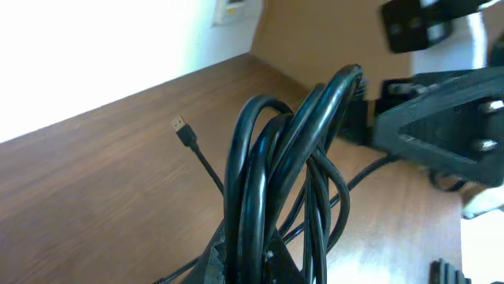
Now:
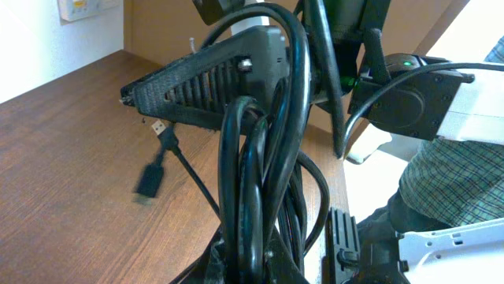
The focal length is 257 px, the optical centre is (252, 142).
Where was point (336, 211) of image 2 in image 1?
[447, 264]
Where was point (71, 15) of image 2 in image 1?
[222, 19]
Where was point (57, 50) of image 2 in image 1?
[203, 47]
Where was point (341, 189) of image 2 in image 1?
[454, 240]
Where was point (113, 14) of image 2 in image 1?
[249, 21]
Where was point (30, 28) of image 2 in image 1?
[192, 28]
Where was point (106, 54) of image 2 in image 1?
[235, 55]
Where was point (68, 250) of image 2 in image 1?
[189, 216]
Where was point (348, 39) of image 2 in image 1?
moved
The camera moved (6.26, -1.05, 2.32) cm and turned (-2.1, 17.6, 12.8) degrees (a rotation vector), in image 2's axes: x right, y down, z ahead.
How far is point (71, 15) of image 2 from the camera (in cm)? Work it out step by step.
Match in image 1: (222, 19)
Lens distortion: small
Without the rotation = (222, 19) rotated by (2.1, -17.6, -12.8) degrees = (103, 14)
Disparity in x = 103 - 71 = 32 px
Pixels from centre = 103 - 252 = -149 px
Depth = (focal length · move right - pixels from centre · move ahead) / disparity = (257 · 6.26 - (-149) · 2.32) / 32 = (1608.82 - (-345.68)) / 32 = 1954.5 / 32 = 61.1 cm
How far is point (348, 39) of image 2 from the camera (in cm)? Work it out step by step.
Match in image 1: it moved, so can't triangulate
Depth ≈ 21.5 cm
